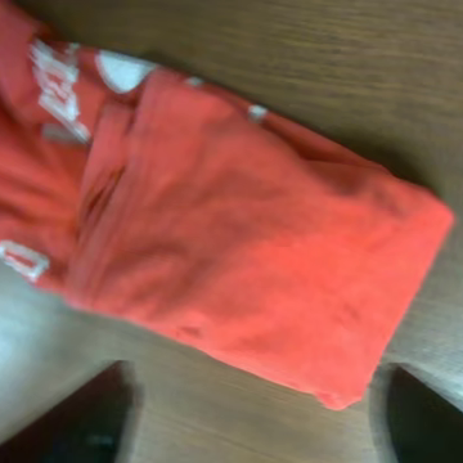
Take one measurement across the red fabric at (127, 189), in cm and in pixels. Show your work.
Real span ≈ 15.4 cm
Edges: (84, 308), (172, 70)
Span in pixels = sqrt((172 - 84)^2 + (308 - 70)^2) = 254 px
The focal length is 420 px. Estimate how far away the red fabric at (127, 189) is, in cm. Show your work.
Distance = focal length * real span / span in pixels = 420 * 15.4 / 254 = 25.5 cm
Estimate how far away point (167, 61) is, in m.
0.265
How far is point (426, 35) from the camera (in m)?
0.224
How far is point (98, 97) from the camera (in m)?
0.254
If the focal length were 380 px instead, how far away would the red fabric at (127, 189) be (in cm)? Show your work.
Distance = focal length * real span / span in pixels = 380 * 15.4 / 254 = 23.0 cm
